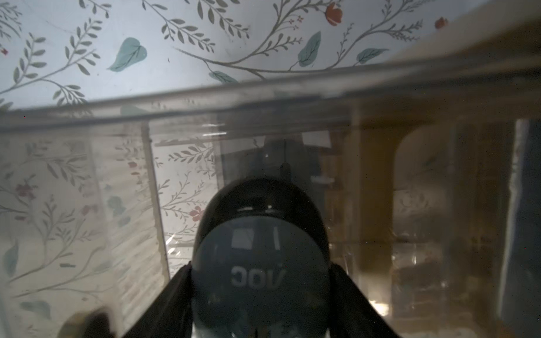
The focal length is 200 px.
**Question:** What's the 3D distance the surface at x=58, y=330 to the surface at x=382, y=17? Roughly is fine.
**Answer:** Just about 39 cm.

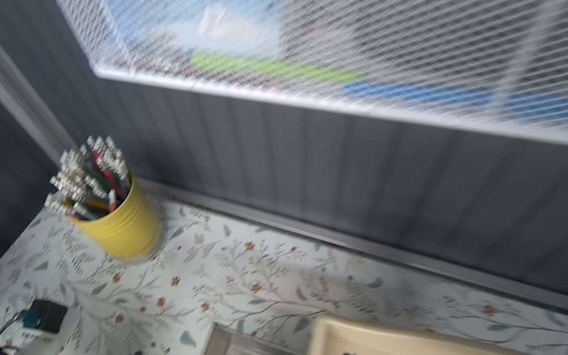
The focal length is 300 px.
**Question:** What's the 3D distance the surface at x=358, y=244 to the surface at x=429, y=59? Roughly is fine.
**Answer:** Just about 38 cm.

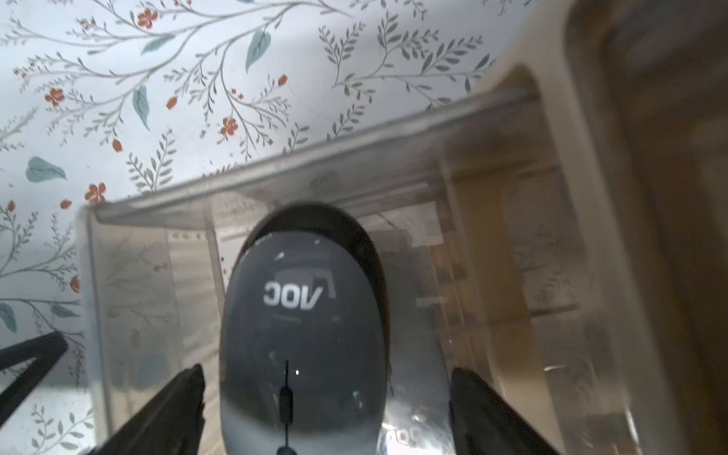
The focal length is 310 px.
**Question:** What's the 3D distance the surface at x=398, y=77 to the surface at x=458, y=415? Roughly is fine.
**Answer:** Just about 20 cm.

